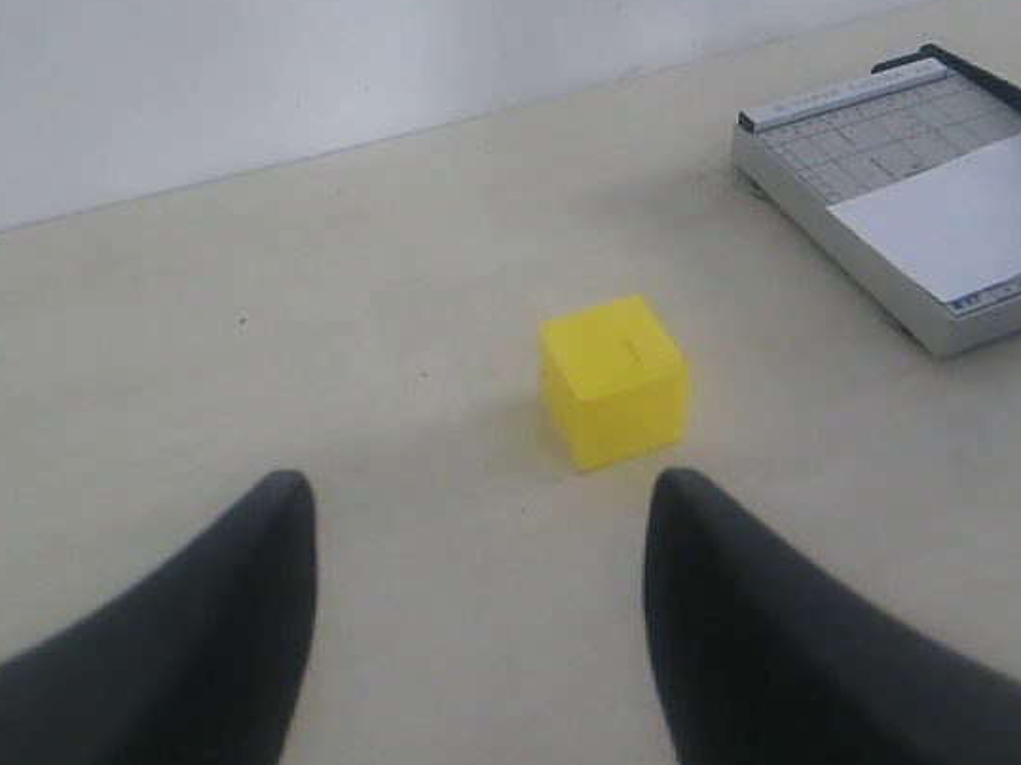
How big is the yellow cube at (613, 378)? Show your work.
Real size ≈ 8.2 cm
Opposite edges: (591, 308), (638, 452)
Size in pixels = sqrt((638 - 591)^2 + (452 - 308)^2) = 151 px
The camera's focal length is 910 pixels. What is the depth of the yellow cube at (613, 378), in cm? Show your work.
Depth = focal length * real size / size in pixels = 910 * 8.2 / 151 = 49.4 cm
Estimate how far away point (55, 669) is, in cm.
7.7
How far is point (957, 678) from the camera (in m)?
0.075
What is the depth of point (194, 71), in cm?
65.2
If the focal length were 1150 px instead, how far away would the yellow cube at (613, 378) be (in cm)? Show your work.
Depth = focal length * real size / size in pixels = 1150 * 8.2 / 151 = 62.5 cm
